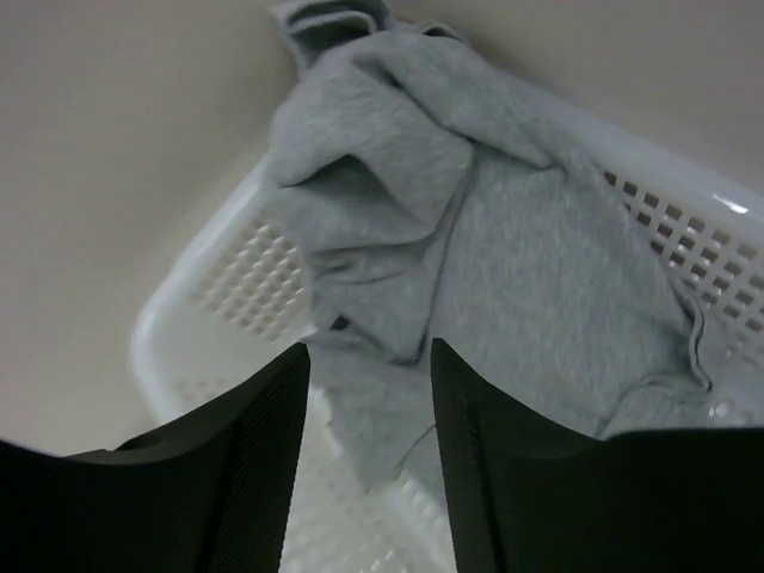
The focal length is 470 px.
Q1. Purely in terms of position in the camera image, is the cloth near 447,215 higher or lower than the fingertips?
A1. higher

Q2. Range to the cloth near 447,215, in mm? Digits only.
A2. 264

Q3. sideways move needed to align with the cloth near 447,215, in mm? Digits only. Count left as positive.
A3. -41

